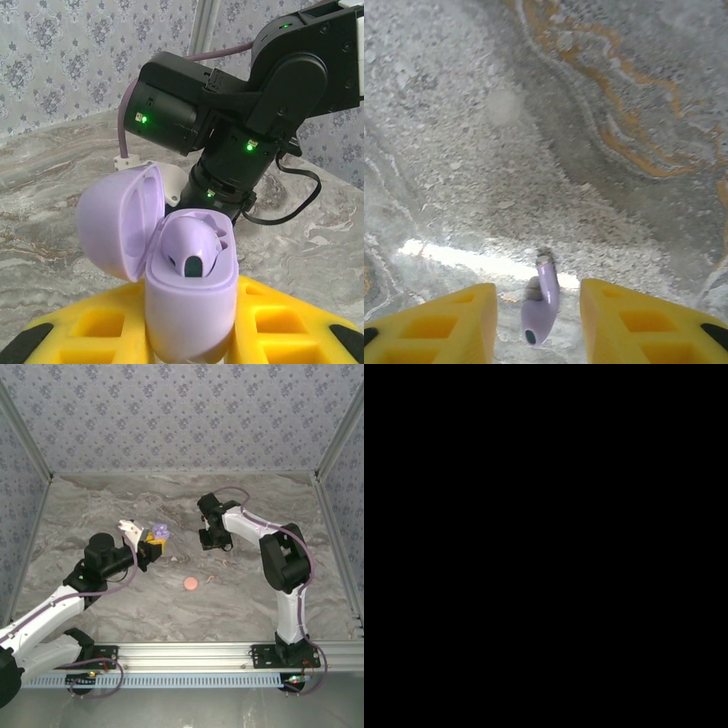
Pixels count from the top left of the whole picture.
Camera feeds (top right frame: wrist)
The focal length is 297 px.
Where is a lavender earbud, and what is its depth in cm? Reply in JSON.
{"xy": [541, 302], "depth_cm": 11.7}
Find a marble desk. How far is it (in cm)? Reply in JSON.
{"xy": [518, 114], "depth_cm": 10.0}
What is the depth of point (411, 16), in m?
0.09
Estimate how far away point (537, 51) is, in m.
0.09
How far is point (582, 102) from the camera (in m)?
0.10
